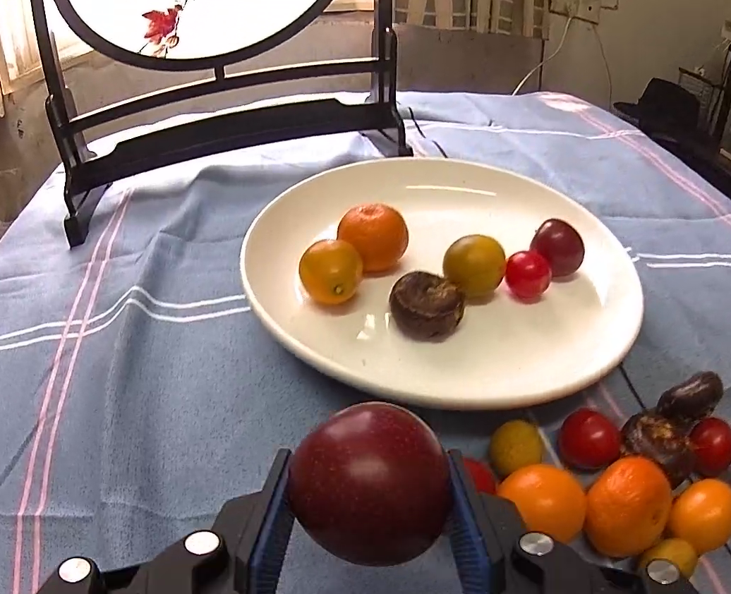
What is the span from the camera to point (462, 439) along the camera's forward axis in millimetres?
193

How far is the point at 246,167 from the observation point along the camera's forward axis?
0.438 m

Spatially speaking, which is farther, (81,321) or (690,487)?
(81,321)

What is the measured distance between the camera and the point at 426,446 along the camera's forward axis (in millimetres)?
98

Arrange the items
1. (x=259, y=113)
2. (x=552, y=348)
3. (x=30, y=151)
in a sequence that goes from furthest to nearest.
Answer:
(x=30, y=151) → (x=259, y=113) → (x=552, y=348)

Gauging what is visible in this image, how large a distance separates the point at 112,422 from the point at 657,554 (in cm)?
25.5

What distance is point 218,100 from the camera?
3.278 feet

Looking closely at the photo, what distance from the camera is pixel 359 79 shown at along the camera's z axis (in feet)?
3.473

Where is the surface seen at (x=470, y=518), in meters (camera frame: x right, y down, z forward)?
(0.023, 0.047, 0.083)

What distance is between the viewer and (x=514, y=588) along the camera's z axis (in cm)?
6.2

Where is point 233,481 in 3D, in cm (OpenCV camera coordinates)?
(-6.0, 8.1, 17.5)

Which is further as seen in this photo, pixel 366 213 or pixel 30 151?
pixel 30 151

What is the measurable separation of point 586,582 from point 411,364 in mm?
167

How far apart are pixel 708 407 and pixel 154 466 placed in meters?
0.281

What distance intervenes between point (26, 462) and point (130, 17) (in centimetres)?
37.9

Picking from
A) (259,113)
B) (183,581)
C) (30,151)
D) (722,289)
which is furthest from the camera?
(30,151)

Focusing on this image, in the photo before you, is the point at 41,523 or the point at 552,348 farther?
the point at 552,348

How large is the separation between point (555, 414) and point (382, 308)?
0.381 ft

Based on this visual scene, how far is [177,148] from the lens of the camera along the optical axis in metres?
0.406

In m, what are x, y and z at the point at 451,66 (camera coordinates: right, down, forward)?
(0.231, -0.643, 1.064)

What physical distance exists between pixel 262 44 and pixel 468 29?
715mm

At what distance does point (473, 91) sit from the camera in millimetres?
1120

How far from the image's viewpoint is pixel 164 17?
0.317m
